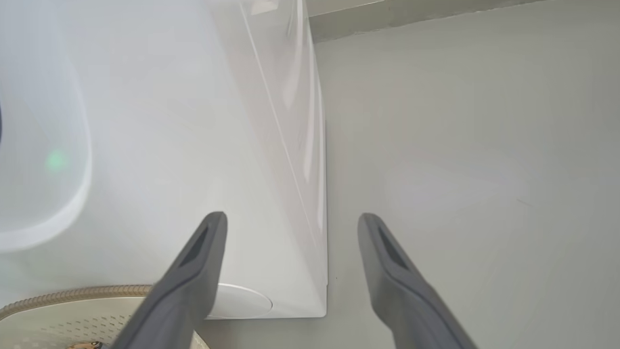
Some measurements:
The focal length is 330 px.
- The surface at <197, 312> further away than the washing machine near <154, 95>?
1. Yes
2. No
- 2. No
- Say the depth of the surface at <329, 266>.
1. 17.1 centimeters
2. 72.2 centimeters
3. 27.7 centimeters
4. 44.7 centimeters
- 4. 44.7 centimeters
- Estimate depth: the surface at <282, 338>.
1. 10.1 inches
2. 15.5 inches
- 2. 15.5 inches
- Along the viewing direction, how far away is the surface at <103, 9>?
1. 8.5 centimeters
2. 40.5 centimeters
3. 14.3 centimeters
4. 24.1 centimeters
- 3. 14.3 centimeters
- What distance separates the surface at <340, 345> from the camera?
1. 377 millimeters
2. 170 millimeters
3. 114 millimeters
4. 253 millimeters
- 1. 377 millimeters
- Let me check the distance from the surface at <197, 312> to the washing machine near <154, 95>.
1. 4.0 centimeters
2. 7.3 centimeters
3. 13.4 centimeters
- 3. 13.4 centimeters
